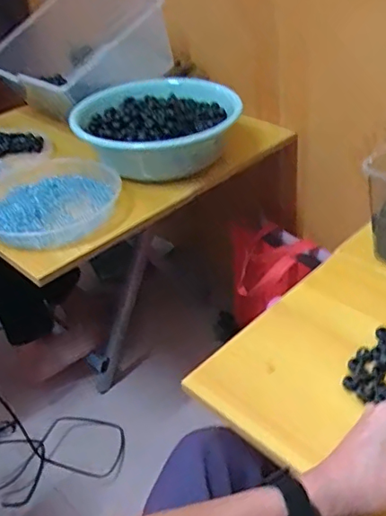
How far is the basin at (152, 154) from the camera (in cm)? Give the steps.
Endpoints: (71, 131), (243, 110)
True span ≈ 32.9 cm
Span in pixels = √((243 - 71)² + (131 - 110)²) = 173 px
Focal length ≈ 530 px
Depth = focal length × true span / span in pixels = 530 × 32.9 / 173 = 100.8 cm
